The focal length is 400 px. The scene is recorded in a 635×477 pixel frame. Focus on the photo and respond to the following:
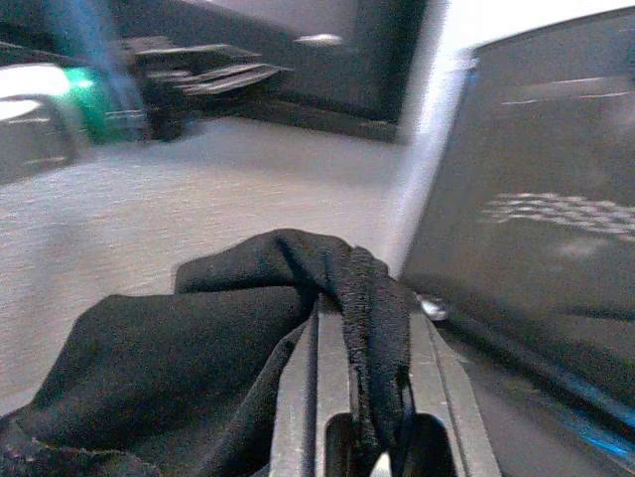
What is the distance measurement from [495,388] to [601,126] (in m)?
0.224

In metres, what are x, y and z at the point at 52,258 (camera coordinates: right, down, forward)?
(-0.247, 0.024, 0.371)

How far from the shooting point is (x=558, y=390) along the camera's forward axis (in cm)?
31.8

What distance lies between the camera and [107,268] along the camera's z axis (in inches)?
16.01

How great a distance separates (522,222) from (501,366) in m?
0.128

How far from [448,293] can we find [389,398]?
1.120ft

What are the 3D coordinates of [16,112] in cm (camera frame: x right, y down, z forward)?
(-16.8, -6.7, 22.3)

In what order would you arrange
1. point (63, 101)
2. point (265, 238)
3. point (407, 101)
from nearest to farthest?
point (265, 238), point (63, 101), point (407, 101)

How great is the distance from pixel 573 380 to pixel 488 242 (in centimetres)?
12.6

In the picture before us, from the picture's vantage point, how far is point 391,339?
7.7 cm

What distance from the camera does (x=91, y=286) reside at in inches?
15.92

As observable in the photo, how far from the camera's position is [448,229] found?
391 mm

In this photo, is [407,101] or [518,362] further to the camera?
[407,101]

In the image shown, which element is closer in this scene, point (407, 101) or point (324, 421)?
point (324, 421)

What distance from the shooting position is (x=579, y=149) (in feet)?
1.020

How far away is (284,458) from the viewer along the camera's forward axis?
0.061 meters

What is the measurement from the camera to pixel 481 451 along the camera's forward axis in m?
0.062

